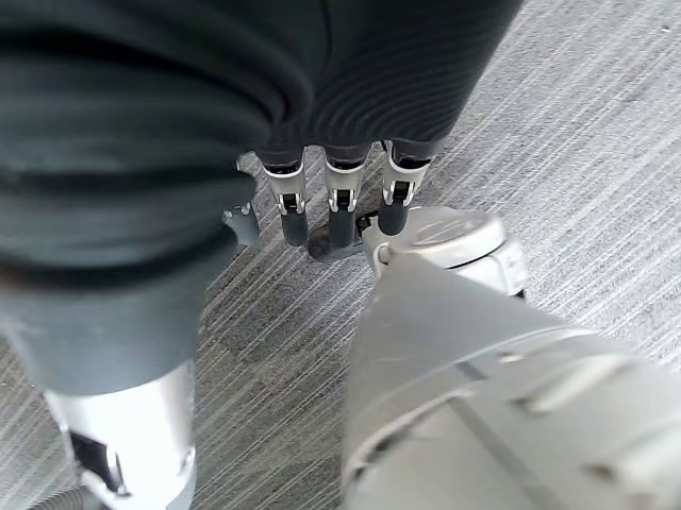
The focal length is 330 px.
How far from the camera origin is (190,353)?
6.7cm

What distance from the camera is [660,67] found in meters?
0.451

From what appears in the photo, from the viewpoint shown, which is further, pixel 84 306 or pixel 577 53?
pixel 577 53

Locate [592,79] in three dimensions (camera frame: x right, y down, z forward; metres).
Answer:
(0.372, -0.270, 0.464)

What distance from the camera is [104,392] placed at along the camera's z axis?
5.3 centimetres

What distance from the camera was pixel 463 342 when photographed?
162 mm

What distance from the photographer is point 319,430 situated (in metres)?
0.644

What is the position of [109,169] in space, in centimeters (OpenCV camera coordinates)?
(-2.7, -1.3, 4.2)

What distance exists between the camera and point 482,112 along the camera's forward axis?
0.490 m

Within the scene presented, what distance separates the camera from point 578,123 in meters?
0.478

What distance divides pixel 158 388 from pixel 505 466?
101 millimetres

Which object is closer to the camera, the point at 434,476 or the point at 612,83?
the point at 434,476

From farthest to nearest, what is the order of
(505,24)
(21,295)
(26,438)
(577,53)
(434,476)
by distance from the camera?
(26,438) → (577,53) → (434,476) → (505,24) → (21,295)

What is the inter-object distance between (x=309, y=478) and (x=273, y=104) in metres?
0.753

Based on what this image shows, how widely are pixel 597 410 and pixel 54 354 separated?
0.446ft

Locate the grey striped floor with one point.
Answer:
(575,170)

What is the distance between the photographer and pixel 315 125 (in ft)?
0.273

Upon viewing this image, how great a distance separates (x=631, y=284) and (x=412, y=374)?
1.850ft
